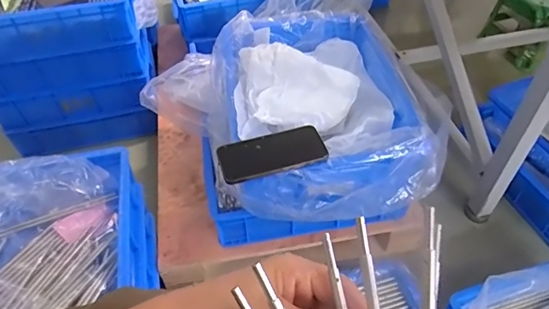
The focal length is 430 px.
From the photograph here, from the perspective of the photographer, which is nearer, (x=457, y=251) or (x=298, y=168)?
(x=298, y=168)

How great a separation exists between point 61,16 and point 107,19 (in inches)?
3.79

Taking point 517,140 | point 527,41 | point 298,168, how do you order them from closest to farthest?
point 298,168 < point 517,140 < point 527,41

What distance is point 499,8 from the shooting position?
1494 millimetres

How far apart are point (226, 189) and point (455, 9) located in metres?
1.616

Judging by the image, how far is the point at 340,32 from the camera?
91.1 cm

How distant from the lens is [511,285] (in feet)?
2.552

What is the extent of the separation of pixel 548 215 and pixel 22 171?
1.087m

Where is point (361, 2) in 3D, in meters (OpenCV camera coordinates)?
(0.228, -0.399, 1.111)

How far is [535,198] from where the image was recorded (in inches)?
39.16

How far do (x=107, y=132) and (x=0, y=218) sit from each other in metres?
0.547

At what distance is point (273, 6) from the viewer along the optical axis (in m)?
1.086

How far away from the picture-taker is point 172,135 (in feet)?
3.551

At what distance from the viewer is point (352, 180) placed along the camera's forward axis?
0.675 metres

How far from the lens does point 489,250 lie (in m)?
1.007

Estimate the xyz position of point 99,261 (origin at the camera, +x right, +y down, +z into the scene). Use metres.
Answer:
(-0.284, 0.174, 0.691)

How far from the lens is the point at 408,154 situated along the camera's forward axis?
648mm

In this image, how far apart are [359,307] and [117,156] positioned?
61.4 centimetres

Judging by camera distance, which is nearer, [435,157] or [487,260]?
[435,157]

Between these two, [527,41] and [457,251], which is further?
[527,41]

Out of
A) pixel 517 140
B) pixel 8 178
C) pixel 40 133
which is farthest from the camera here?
pixel 40 133

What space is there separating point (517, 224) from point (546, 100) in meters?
0.383

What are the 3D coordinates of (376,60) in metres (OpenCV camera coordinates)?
(0.208, -0.192, 0.869)
